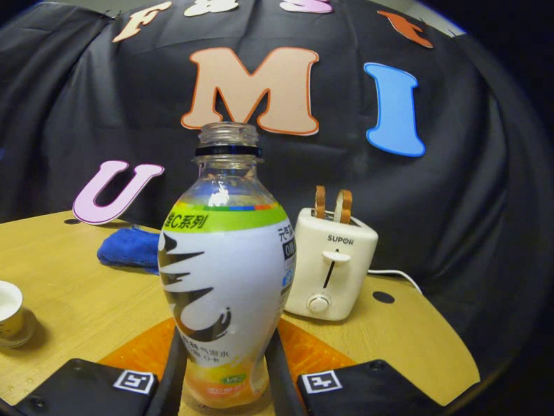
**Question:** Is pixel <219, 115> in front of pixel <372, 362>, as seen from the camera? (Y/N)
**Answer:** N.

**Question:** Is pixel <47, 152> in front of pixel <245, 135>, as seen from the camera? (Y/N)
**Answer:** N.

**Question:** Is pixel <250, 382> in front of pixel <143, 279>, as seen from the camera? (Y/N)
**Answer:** Y.

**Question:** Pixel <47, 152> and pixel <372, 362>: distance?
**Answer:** Around 132.6 cm.

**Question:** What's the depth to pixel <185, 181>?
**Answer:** Around 62.4 cm.

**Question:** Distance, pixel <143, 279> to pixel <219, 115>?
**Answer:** Around 52.0 cm.

